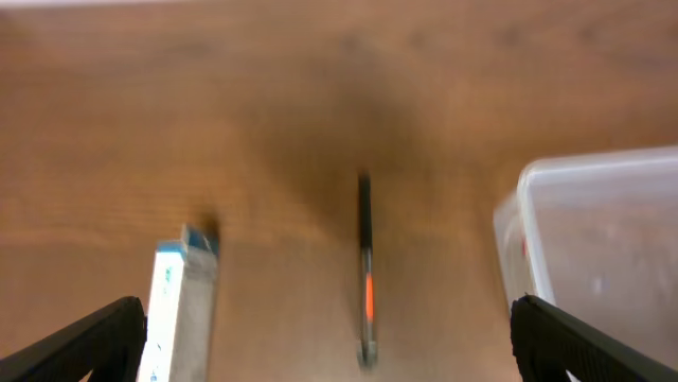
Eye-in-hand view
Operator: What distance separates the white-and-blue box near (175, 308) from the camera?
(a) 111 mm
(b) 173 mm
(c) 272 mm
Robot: (c) 272 mm
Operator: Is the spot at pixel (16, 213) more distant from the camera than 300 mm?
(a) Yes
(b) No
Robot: (a) Yes
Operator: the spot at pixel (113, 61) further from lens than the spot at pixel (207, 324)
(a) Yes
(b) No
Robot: (a) Yes
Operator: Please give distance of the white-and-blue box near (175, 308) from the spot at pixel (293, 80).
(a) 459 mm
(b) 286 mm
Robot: (b) 286 mm
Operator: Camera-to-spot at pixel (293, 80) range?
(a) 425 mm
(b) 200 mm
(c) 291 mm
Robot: (a) 425 mm
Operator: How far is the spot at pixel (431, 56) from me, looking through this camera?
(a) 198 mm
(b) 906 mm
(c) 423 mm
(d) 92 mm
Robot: (c) 423 mm
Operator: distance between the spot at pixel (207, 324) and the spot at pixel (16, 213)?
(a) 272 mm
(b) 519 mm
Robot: (a) 272 mm
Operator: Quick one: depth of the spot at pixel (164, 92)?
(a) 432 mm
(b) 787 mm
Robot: (a) 432 mm
